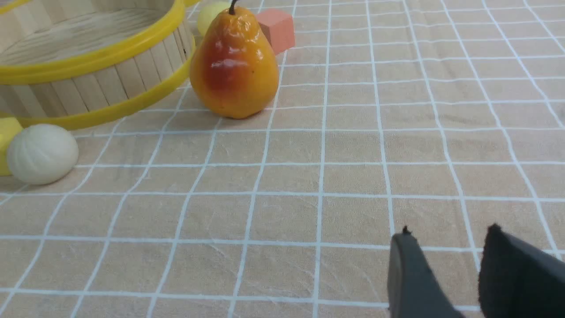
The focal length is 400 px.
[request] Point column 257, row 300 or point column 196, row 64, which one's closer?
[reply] Point column 257, row 300
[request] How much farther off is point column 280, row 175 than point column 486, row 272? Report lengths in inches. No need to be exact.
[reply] 8 inches
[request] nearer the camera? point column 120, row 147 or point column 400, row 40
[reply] Point column 120, row 147
